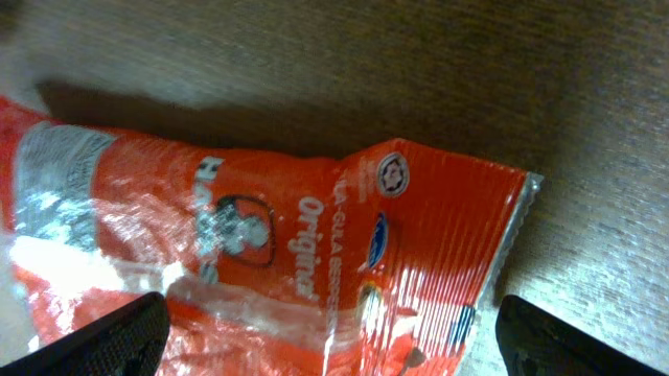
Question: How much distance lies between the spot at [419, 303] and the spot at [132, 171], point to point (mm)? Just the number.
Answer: 81

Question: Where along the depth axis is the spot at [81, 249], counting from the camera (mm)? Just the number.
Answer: 97

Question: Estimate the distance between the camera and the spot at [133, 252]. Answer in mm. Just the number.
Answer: 94

